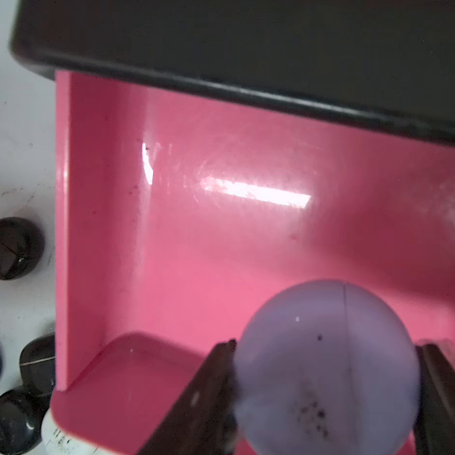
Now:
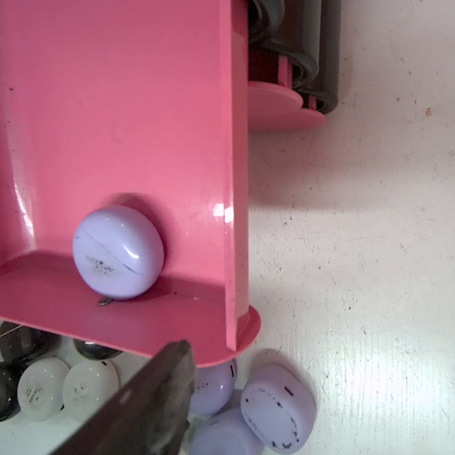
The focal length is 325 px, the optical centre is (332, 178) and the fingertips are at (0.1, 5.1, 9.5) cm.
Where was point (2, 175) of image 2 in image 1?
[116, 250]
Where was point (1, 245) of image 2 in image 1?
[102, 329]
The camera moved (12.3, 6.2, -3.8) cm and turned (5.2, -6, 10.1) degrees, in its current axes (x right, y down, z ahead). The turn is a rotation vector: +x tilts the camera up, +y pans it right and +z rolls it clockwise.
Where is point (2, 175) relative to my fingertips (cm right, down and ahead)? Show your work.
In image 1: (116, 250)
Lens distortion: small
Corrected for the turn = (116, 250) rotated by (-5.2, 6, -10.1) degrees = (174, 309)
Disparity in x = 174 − 2 = 172 px
Pixels from centre = 174 − 332 = -158 px
Depth = (focal length × move right − pixels from centre × move ahead) ÷ disparity = (325 × 12.3 − (-158) × (-3.8)) ÷ 172 = (3997.5 − 600.4) ÷ 172 = 3397.1 ÷ 172 = 19.8 cm
Right of the camera = (x − centre x) × depth ÷ focal length = (2 − 332) × 19.8 ÷ 325 = -20.1 cm
Down from the camera = (y − centre y) × depth ÷ focal length = (175 − 178) × 19.8 ÷ 325 = -0.2 cm
Offset = (right, down, depth) − fingertips = (-20.1, -0.2, 19.8) − (0.1, 5.1, 9.5) = (-20.2, -5.3, 10.3) cm
Between the fingers? no
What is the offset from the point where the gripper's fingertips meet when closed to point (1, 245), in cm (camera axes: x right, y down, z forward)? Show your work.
In image 1: (102, 329)
Lens distortion: small
Corrected for the turn = (102, 329) rotated by (-5.2, 6, -10.1) degrees = (171, 391)
Disparity in x = 171 − 1 = 170 px
Pixels from centre = 171 − 332 = -161 px
Depth = (focal length × move right − pixels from centre × move ahead) ÷ disparity = (325 × 12.3 − (-161) × (-3.8)) ÷ 170 = (3997.5 − 611.8) ÷ 170 = 3385.7 ÷ 170 = 19.9 cm
Right of the camera ≈ -20.3 cm
Down from the camera ≈ 3.9 cm
Offset = (right, down, depth) − fingertips = (-20.3, 3.9, 19.9) − (0.1, 5.1, 9.5) = (-20.4, -1.2, 10.4) cm
Between the fingers? no
